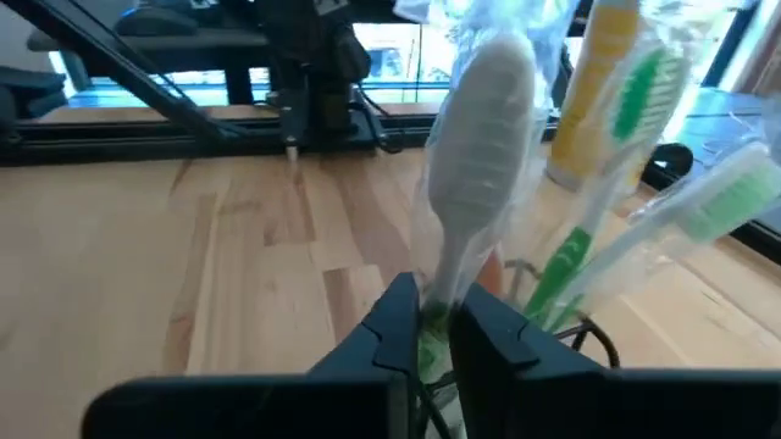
Q: how much left or right till im lined up with the toothbrush at (730, 194)
(in cm) A rough figure will do.
A: right by 8cm
Q: How should the TCP move vertically in its camera image, up or down, to point straight at the toothbrush at (730, 194)?
A: up
Q: how much further does the gripper need to advance to be level with the toothbrush at (730, 194)
(in cm) A rough figure will do.
A: 1cm
